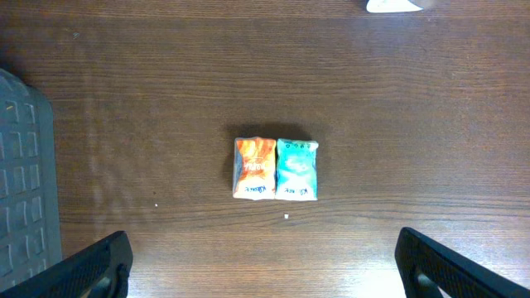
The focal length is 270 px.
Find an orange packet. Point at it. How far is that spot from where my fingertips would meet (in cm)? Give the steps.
Where the fingertips would meet: at (263, 244), depth ≈ 9.5 cm
Orange packet: at (254, 158), depth ≈ 32.7 cm
Ahead = object depth - fingertip depth = 32.7 - 9.5 = 23.2 cm
Right of the fingertips ≈ -1.3 cm
Down from the fingertips ≈ -2.3 cm
Total distance = sqrt(ahead^2 + right^2 + down^2) = sqrt(23.2^2 + (-1.3)^2 + (-2.3)^2) = 23.3 cm
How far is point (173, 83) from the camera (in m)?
0.347
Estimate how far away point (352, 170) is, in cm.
36.2
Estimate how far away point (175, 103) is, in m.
0.349
